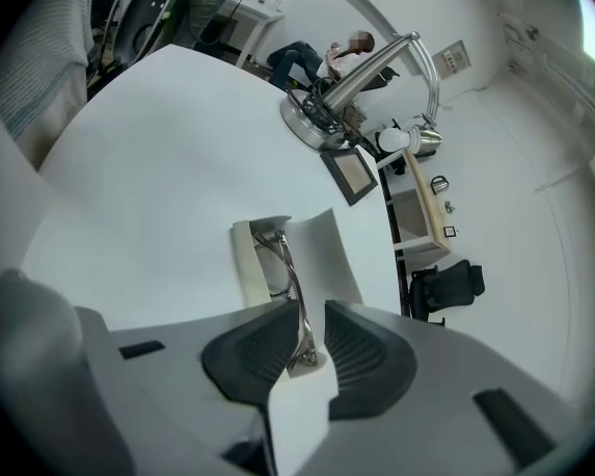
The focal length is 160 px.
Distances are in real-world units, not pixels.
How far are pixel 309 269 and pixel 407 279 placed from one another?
2.33 m

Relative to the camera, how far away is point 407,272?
6.121 ft

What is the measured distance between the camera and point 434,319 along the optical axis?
146.1cm

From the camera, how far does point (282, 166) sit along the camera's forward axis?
0.682ft

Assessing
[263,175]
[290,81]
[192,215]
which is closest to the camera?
[192,215]

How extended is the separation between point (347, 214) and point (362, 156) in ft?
0.76

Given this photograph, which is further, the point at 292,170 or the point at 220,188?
the point at 292,170

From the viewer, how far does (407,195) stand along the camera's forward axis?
2.05 m

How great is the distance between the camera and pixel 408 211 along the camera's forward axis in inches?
79.32

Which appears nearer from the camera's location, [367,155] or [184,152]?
[184,152]

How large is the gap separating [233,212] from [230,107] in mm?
169

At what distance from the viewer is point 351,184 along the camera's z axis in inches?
10.94

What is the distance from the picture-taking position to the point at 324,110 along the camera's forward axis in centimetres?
22.2

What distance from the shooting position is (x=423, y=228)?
1.80 m

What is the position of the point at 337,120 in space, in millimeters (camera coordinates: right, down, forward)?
(71, -214, 232)

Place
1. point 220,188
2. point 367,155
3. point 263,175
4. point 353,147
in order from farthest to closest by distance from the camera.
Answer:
1. point 367,155
2. point 353,147
3. point 263,175
4. point 220,188

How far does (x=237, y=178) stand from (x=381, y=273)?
303mm

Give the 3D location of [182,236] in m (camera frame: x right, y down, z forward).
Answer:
(-0.102, 0.000, 0.122)

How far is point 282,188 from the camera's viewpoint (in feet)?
0.65

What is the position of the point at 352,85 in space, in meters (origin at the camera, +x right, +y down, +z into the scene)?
(0.089, -0.256, 0.183)

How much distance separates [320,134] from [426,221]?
1.25 m

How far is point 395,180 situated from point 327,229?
2772 millimetres

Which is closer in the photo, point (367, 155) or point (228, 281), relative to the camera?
point (228, 281)
